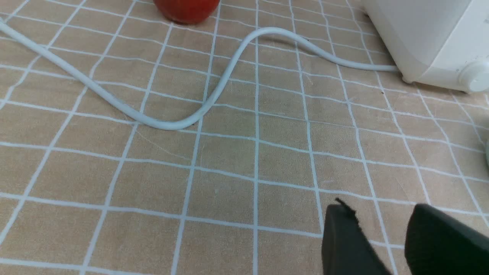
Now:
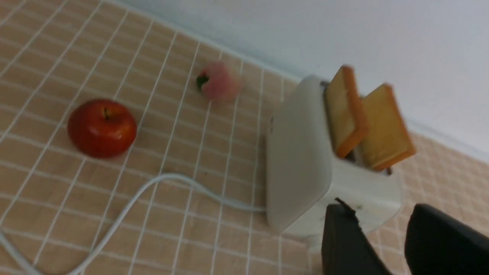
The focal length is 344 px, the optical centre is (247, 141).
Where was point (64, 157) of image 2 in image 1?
[147, 24]
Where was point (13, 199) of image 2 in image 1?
[100, 57]
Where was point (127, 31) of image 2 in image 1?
out of view
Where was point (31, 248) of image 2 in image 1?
[133, 98]
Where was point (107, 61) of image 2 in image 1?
out of view
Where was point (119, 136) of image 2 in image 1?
out of view
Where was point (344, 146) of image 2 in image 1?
out of view
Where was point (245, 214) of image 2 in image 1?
[369, 74]
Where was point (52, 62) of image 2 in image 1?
out of view
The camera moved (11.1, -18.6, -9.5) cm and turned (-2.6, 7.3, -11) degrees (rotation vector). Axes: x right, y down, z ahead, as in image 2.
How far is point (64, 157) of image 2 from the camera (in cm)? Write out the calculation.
Match in image 1: (147, 24)
Lens distortion: small
Without the rotation = (147, 24) rotated by (2.6, -7.3, 11) degrees = (123, -22)
Parallax in y = -22 - 157 = -179 px
Pixels from centre = -22 - 141 = -163 px
Depth = (focal length * move down - pixels from centre * move ahead) / parallax = (344 * (-18.6) - (-163) * (-9.5)) / (-179) = (-6398.4 - 1548.5) / (-179) = -7946.9 / (-179) = 44.4 cm
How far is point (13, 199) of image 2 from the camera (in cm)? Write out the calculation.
Match in image 1: (100, 57)
Lens distortion: small
Without the rotation = (100, 57) rotated by (2.6, -7.3, 11) degrees = (65, 1)
Parallax in y = 1 - 199 = -198 px
Pixels from centre = 1 - 141 = -140 px
Depth = (focal length * move down - pixels from centre * move ahead) / parallax = (344 * (-18.6) - (-140) * (-9.5)) / (-198) = (-6398.4 - 1330) / (-198) = -7728.4 / (-198) = 39.0 cm
